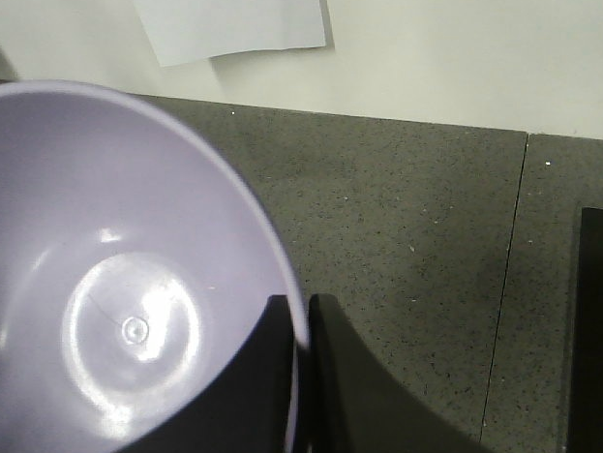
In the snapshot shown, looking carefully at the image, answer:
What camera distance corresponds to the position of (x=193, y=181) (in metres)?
0.14

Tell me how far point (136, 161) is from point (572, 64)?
0.49 m

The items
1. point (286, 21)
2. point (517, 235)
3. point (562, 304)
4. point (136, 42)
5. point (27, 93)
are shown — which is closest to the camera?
point (27, 93)

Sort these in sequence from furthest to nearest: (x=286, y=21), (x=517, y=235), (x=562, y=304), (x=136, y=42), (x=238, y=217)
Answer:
(x=136, y=42)
(x=286, y=21)
(x=517, y=235)
(x=562, y=304)
(x=238, y=217)

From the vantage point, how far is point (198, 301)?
0.16 metres

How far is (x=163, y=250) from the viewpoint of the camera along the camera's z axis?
156 millimetres

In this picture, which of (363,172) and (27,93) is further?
(363,172)

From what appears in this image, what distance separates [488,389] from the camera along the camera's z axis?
0.41 meters

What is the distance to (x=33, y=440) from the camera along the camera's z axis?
0.15 metres

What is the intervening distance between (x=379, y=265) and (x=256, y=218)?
388mm

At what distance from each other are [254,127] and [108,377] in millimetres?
550

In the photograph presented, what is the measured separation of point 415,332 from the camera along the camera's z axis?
44.8cm

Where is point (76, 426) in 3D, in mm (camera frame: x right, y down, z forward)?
(-70, 62, 153)

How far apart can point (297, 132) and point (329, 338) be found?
1.880ft

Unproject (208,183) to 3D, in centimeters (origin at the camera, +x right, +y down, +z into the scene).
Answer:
(-2.7, -1.3, 13.8)

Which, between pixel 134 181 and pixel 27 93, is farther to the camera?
pixel 134 181

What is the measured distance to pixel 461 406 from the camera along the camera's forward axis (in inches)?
15.90

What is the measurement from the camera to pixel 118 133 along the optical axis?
0.13m

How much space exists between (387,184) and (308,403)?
47.9 cm

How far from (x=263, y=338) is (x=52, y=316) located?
0.10m

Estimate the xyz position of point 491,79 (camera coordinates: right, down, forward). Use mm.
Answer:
(211, -163, 529)

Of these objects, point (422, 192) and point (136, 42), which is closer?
point (422, 192)

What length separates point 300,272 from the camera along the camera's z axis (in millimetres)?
514
